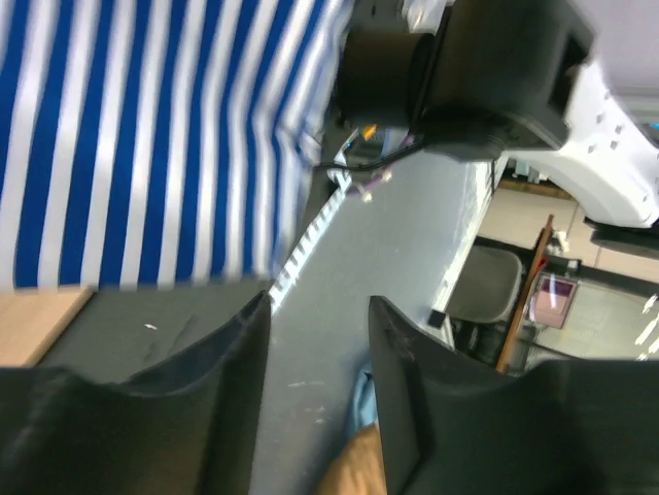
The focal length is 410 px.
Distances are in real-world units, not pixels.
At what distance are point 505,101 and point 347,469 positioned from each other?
1.241 ft

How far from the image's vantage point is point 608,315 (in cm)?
264.9

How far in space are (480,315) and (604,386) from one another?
189.5 cm

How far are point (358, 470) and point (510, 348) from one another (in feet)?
6.046

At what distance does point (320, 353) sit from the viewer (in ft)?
1.236

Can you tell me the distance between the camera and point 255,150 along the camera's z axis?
9.18 inches

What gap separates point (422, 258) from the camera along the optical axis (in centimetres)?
56.4

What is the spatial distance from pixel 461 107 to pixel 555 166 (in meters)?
0.109

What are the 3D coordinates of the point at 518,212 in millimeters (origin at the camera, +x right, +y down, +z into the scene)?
(1464, -287, 3135)

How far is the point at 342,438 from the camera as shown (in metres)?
0.477

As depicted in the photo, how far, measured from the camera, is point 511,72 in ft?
0.653

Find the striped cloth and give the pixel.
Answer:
(155, 134)

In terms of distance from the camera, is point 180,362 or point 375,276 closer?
point 180,362

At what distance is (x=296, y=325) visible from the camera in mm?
330

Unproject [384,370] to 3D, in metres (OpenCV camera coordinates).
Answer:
(0.013, 0.029, 0.096)

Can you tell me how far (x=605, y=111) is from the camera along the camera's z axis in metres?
0.258

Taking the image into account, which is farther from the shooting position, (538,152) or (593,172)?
(593,172)

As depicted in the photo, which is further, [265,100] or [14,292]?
[265,100]
